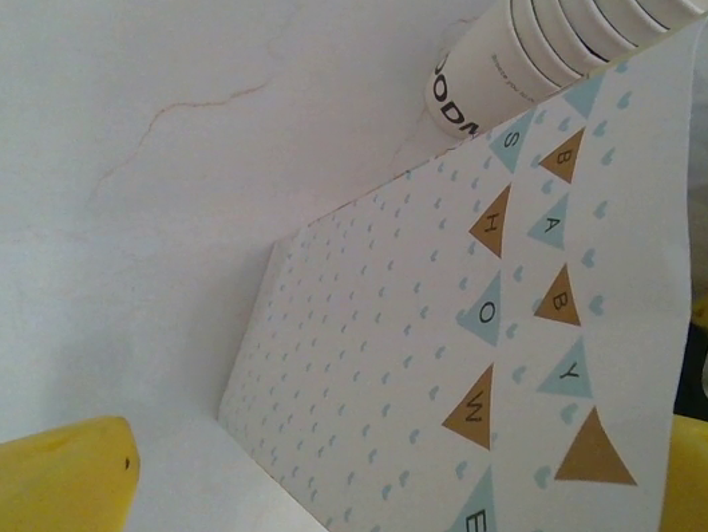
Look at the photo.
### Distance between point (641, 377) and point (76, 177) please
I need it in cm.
29.4cm

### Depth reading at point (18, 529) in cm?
6.9cm

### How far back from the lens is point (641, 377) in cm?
7.7cm

